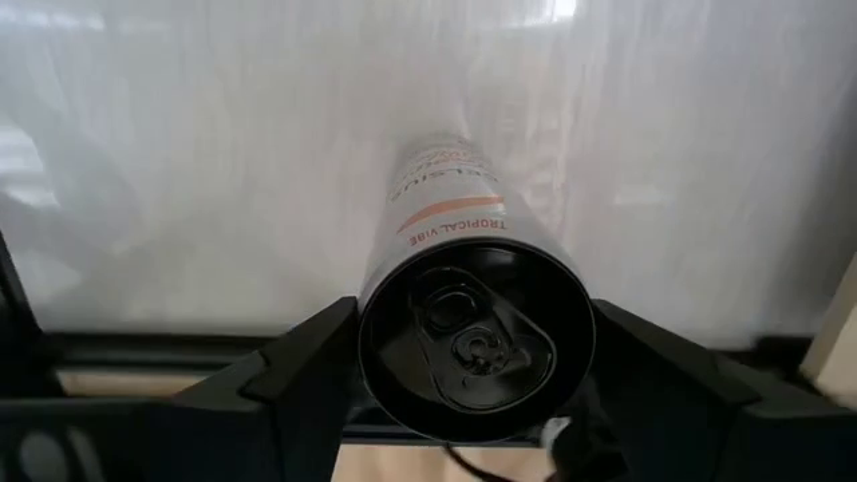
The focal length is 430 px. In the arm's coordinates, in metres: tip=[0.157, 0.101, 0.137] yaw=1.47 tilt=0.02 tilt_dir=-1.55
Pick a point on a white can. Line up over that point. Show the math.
White can: pixel (461, 289)
Where the gripper would land: (476, 316)
Offset right in the picture ≈ -0.004 m
Offset up in the picture ≈ 0.015 m
Picture right, in the arm's axes = (cos(yaw), sin(yaw)) = (cos(1.47), sin(1.47)) = (0.101, 0.995)
Picture up, in the arm's axes = (-sin(yaw), cos(yaw)) = (-0.995, 0.101)
Move = offset right × picture right + offset up × picture up = -0.004 × (0.101, 0.995) + 0.015 × (-0.995, 0.101) = (-0.015, -0.002) m
Goal = tip + move = (0.157, 0.101) + (-0.015, -0.002) = (0.142, 0.099) m
Distance to move = √((-0.015)² + (-0.002)²) = 0.015 m
Lined up already (within 0.02 m)? 0.015 < 0.02, so yes
